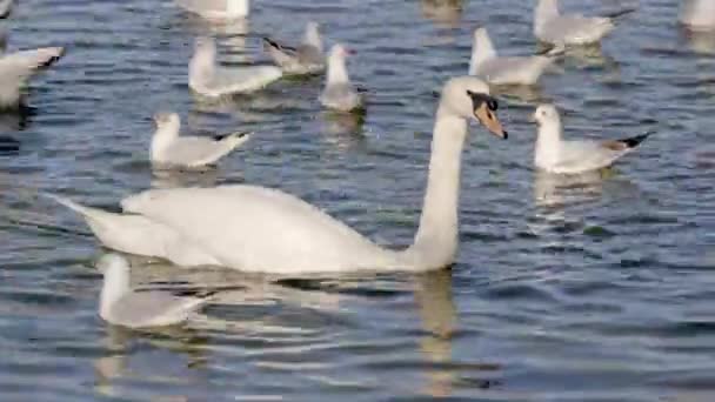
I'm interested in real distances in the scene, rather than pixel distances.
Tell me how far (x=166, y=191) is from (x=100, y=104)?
14.3 ft

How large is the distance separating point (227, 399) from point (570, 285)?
2.69 meters

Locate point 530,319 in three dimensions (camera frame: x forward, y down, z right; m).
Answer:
(11.65, 0.58, 0.85)

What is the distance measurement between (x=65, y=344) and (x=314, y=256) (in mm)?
1858

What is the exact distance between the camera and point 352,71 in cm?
1897

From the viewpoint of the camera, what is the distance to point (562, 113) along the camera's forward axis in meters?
17.8

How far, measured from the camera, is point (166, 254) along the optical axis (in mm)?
12961

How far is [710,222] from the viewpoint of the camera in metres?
13.7

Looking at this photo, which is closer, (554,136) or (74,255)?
(74,255)

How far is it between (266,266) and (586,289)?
172 centimetres

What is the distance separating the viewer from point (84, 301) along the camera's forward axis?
474 inches

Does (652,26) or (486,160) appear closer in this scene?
(486,160)

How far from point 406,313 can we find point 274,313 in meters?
0.67

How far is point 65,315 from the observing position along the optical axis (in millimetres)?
11688

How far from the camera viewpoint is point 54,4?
2128 cm

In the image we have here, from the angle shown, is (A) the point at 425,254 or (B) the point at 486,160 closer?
(A) the point at 425,254

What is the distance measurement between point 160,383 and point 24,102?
7533mm

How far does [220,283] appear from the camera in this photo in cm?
1249

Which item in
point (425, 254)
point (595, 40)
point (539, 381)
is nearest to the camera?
point (539, 381)

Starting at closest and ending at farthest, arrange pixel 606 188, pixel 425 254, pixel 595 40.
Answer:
pixel 425 254 → pixel 606 188 → pixel 595 40

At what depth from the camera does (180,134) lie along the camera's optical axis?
1692 centimetres

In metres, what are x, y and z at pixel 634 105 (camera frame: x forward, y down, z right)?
(17.66, -0.71, 2.07)

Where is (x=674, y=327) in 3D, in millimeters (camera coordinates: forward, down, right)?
(11461, 612, 1534)
